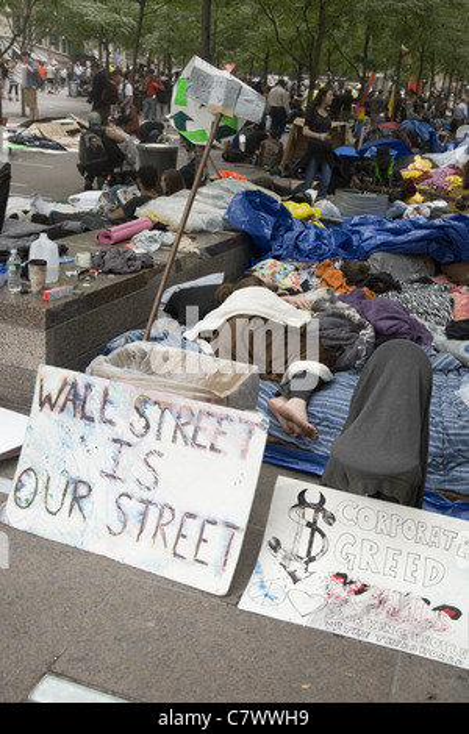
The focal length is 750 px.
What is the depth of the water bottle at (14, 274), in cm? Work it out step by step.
Opposite edges: (14, 248), (14, 293)
Actual size ≈ 26.6 cm
Size in pixels = 293 - 248 = 45 px
Distance from the camera = focal length × actual size / size in pixels = 750 × 26.6 / 45 = 443.3 cm
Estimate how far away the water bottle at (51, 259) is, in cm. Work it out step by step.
Opposite edges: (31, 243), (58, 281)
Actual size ≈ 30.0 cm
Size in pixels = √((58 - 31)² + (281 - 243)²) = 47 px
Distance from the camera = focal length × actual size / size in pixels = 750 × 30.0 / 47 = 478.7 cm
